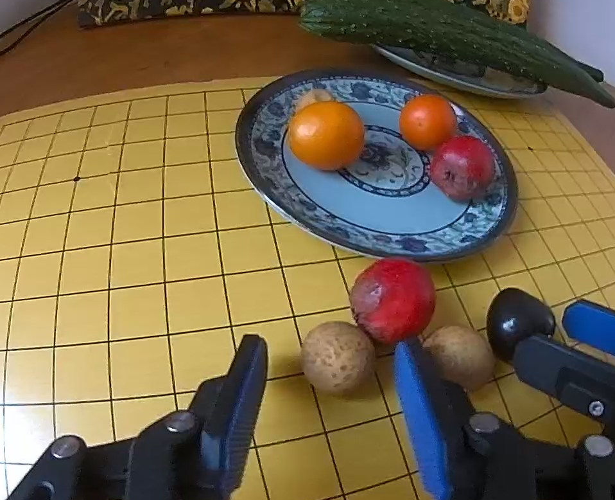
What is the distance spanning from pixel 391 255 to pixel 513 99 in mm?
231

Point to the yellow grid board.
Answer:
(87, 224)

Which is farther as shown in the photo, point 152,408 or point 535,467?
point 152,408

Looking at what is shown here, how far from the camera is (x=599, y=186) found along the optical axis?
9.17 inches

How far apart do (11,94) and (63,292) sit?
0.684 feet

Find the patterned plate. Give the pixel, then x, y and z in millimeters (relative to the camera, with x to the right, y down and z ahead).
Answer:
[382, 224], at (33, -11, 174)

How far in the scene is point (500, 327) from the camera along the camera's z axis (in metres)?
0.13

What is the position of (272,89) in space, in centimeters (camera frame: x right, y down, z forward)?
(-2.1, -9.1, 21.1)

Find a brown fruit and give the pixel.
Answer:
(337,358)

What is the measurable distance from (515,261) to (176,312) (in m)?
0.16

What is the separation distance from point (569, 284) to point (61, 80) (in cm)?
36.4

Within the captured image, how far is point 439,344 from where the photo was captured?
12.5 centimetres

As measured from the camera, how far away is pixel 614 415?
0.08 m

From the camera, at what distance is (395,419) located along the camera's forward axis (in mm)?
128

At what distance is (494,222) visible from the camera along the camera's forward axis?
17.4 cm

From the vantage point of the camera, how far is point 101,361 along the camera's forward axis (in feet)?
0.41

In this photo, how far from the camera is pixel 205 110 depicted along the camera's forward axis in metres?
0.22

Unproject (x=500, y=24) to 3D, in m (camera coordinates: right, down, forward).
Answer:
(0.154, -0.184, 0.254)

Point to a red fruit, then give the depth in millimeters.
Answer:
(393, 297), 125 millimeters

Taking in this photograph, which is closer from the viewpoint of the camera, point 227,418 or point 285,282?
point 227,418

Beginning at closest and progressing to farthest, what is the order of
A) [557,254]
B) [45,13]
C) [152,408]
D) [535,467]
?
[535,467]
[152,408]
[557,254]
[45,13]
